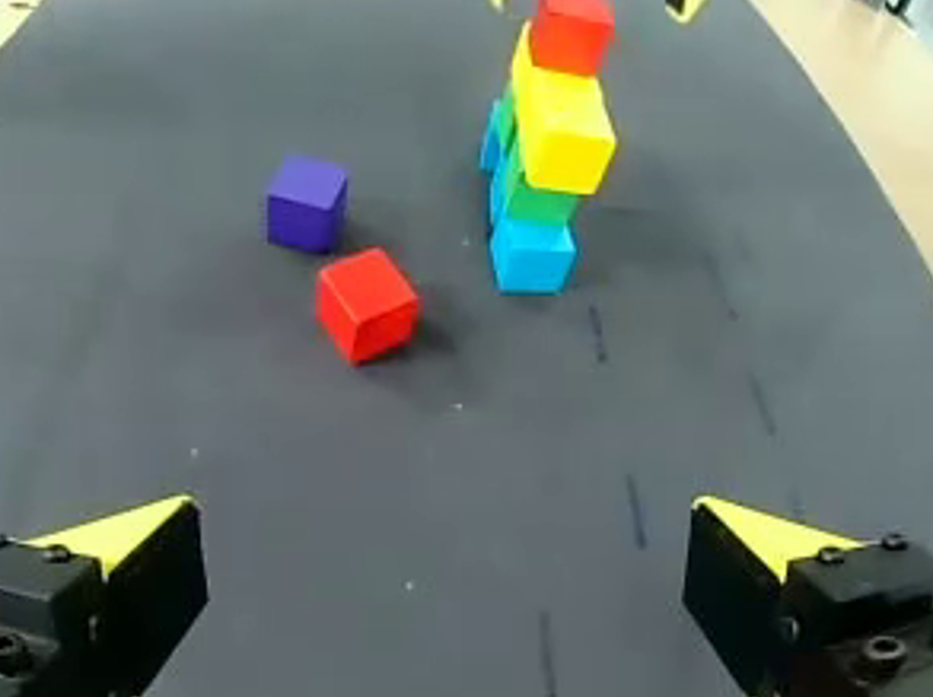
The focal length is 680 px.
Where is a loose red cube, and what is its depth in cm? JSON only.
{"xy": [361, 307], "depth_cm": 26.0}
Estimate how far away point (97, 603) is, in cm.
6.8
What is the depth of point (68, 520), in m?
0.202
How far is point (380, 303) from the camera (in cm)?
26.3
